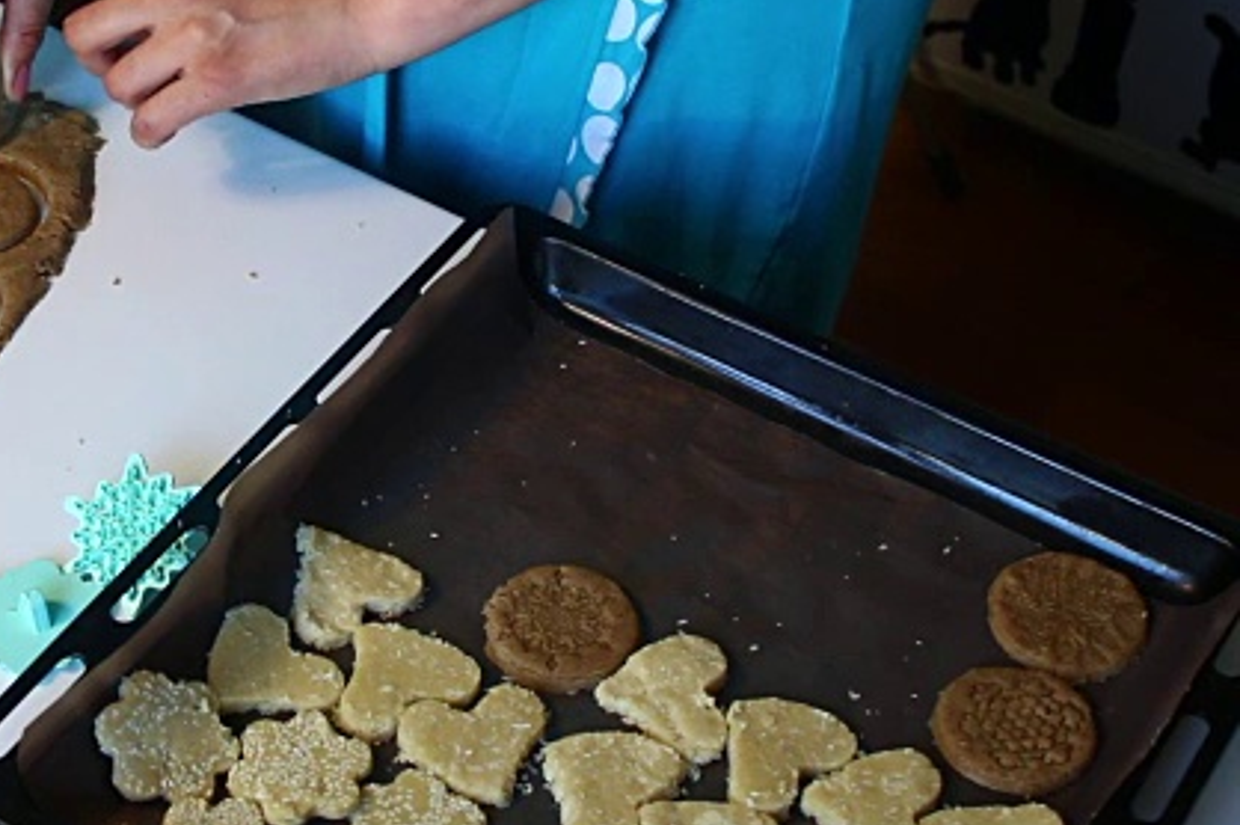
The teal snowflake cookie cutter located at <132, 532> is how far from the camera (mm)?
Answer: 1302 millimeters
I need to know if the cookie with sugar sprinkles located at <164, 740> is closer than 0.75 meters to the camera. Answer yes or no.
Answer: No
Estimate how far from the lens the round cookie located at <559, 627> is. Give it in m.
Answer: 1.263 meters
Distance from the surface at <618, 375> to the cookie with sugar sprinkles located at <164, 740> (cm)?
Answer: 26.8 centimeters
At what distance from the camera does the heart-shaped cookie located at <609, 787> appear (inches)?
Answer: 48.2 inches
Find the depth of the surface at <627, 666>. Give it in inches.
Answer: 49.5 inches
